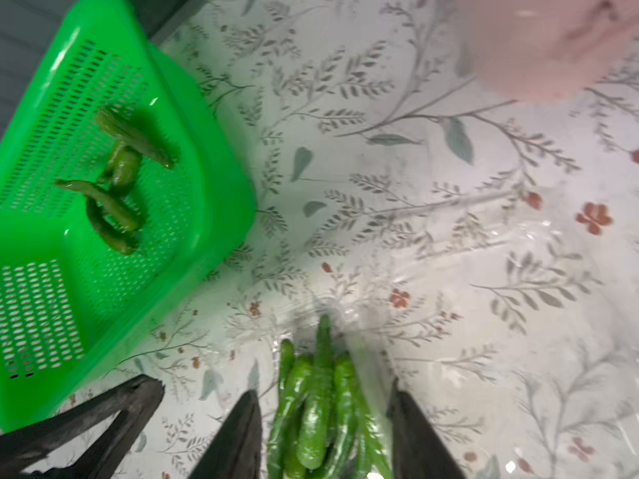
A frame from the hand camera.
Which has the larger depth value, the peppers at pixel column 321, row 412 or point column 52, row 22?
It's point column 52, row 22.
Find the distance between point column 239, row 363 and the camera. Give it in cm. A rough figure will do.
It's about 34 cm away.
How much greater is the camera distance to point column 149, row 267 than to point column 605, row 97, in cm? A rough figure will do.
21 cm more distance.
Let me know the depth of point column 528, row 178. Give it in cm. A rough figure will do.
That's 22 cm.
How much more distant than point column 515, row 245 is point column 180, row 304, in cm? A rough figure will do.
Point column 180, row 304 is 16 cm farther back.
